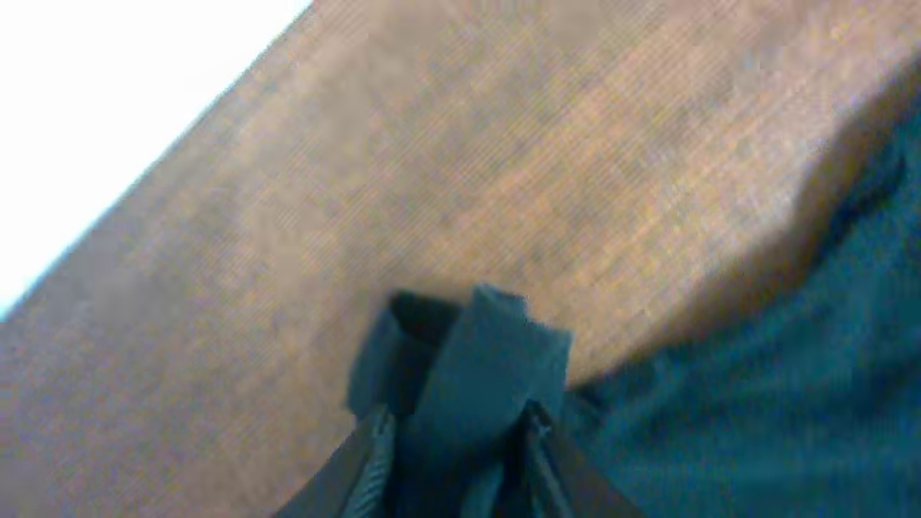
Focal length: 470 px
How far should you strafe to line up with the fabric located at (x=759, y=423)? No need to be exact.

right: 7 cm

